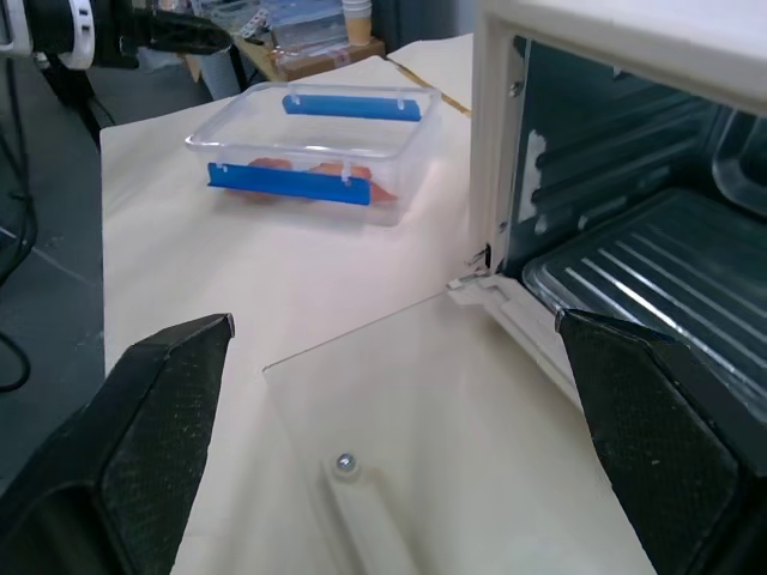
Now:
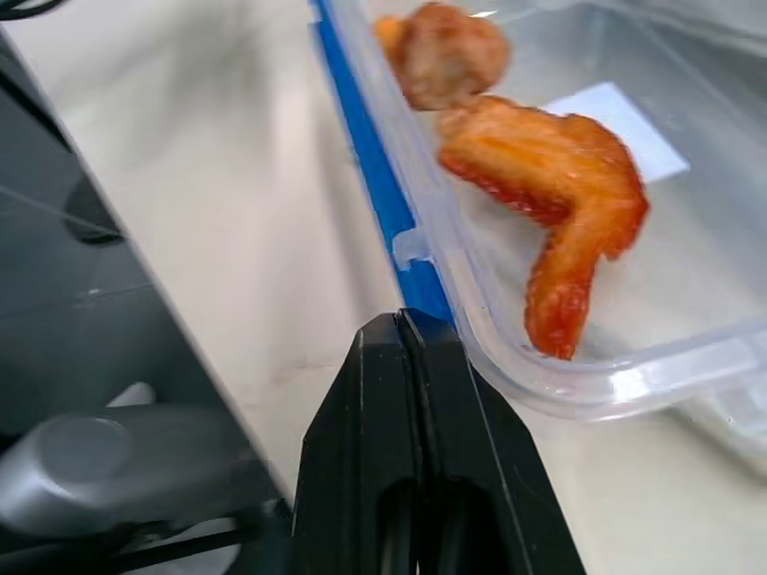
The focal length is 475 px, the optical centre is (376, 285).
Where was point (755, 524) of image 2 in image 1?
out of view
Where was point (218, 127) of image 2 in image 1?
[222, 296]
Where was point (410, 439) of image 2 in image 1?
on the gripper
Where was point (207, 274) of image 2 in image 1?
hidden
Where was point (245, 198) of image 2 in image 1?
hidden
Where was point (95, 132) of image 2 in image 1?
[136, 263]
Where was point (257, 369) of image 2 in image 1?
hidden
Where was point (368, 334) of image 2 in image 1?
on the gripper
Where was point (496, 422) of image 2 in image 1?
on the gripper
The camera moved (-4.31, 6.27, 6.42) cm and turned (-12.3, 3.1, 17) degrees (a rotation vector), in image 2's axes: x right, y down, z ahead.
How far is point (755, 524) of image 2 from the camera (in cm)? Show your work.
Match in image 1: out of view, so can't triangulate
Depth ≈ 12.4 cm
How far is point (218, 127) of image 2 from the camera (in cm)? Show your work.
Match in image 1: (222, 296)
Lens distortion: small
With the camera's turn undone = (222, 296) rotated by (12.3, -3.1, -17) degrees = (187, 244)
Shift in y = 244 - 127 = 117 px
Pixels from centre = 244 - 285 = -41 px
Depth = (focal length × move down - pixels from centre × move ahead) / shift = (475 × 6.27 - (-41) × 6.42) / 117 = (2978.25 - (-263.22)) / 117 = 3241.47 / 117 = 27.7 cm
